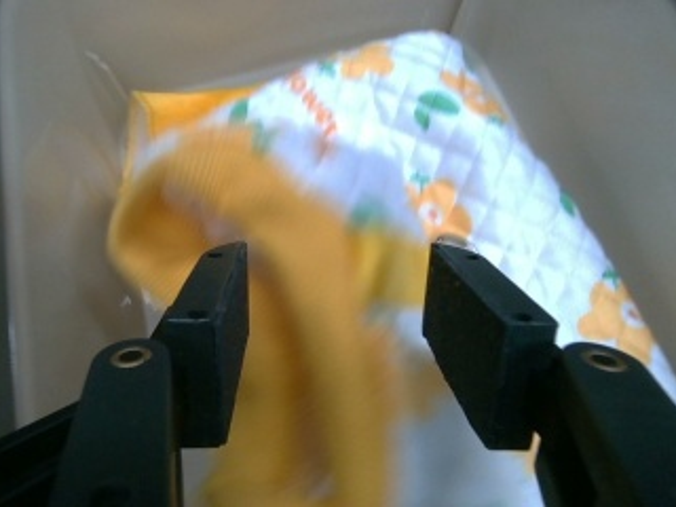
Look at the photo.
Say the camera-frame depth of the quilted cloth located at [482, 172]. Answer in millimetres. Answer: roughly 154 millimetres
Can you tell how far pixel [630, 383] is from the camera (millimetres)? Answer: roughly 66 millimetres
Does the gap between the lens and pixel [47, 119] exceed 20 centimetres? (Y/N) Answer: N
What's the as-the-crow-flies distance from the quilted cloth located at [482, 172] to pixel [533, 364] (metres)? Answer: roughly 0.092 metres
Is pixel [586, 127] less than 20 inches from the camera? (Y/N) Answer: Y
